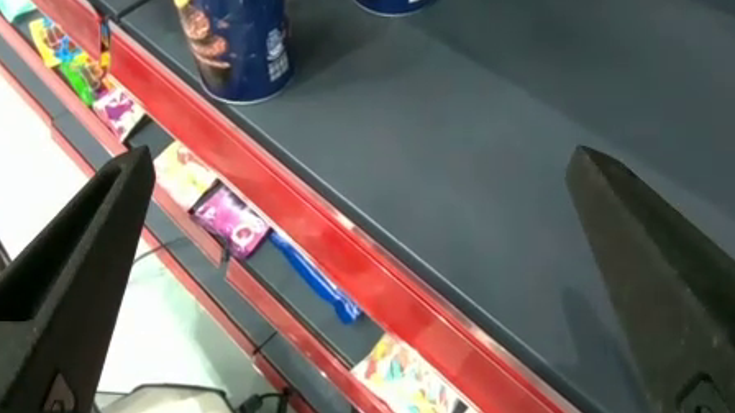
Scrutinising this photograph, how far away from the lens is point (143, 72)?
38.3 cm

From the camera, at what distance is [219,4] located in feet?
0.901

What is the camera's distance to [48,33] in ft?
3.030

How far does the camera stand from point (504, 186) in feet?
1.048

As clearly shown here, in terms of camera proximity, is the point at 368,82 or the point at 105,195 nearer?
the point at 105,195

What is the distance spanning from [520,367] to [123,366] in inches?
43.27

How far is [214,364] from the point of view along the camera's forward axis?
112.6 cm

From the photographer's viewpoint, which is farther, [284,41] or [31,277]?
[284,41]

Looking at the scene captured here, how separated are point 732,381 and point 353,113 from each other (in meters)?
0.286

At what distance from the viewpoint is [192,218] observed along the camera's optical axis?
2.552 feet

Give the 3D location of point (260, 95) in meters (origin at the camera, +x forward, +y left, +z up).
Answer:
(0.342, 0.069, 0.071)

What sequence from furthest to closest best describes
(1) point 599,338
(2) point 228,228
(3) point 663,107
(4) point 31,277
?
1. (2) point 228,228
2. (3) point 663,107
3. (1) point 599,338
4. (4) point 31,277

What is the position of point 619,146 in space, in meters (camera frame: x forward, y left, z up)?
(0.335, -0.148, 0.036)

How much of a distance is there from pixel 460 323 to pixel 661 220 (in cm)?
18.5

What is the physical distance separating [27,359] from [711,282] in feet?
0.328

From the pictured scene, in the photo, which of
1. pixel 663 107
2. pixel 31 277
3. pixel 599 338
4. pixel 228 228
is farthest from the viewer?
pixel 228 228

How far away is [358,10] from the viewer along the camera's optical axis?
0.398 m

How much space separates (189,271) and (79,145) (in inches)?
18.69

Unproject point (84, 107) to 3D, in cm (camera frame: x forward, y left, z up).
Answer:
(88.4, 48.6, 17.0)

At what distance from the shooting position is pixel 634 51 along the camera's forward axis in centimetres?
37.8

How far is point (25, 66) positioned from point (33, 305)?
1.690 m

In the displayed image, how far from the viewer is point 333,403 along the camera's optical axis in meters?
1.030
